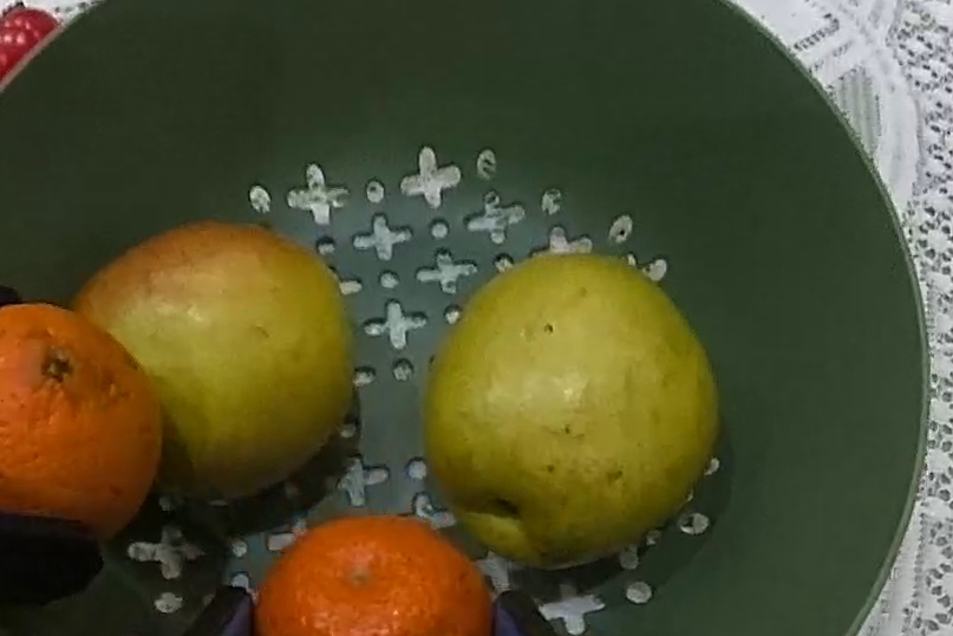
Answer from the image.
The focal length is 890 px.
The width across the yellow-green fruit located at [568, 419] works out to 0.061 metres.
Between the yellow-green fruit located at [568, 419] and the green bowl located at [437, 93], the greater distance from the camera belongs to the green bowl.
